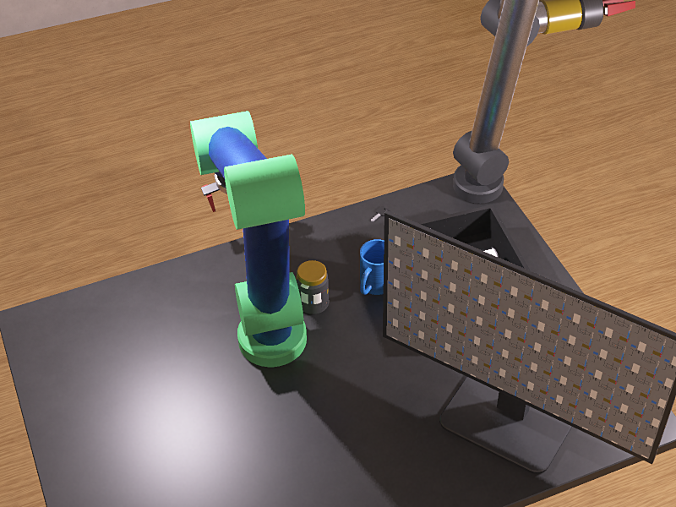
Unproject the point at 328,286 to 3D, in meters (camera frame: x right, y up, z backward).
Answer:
(-0.020, -0.066, -2.266)

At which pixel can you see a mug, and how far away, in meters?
(372,267), 2.264 meters

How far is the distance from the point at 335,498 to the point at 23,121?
100.16 inches

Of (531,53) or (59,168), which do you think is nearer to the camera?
(59,168)

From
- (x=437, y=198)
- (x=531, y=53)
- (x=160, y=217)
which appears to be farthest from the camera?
(x=531, y=53)

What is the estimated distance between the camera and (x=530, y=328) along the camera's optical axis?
189.1cm

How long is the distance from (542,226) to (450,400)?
1640mm

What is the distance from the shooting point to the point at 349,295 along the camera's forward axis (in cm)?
232.4

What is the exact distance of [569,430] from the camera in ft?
6.833

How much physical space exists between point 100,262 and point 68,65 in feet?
3.492

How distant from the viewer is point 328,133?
400.0cm

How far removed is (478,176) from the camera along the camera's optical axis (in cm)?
243.0

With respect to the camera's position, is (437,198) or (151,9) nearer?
(437,198)

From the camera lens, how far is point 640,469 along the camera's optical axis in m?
3.033

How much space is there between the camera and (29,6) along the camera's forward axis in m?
4.379

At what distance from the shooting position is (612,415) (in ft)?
6.299

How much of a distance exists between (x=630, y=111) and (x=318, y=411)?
235.4 centimetres

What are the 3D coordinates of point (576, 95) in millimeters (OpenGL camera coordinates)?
(876, 578, -4113)
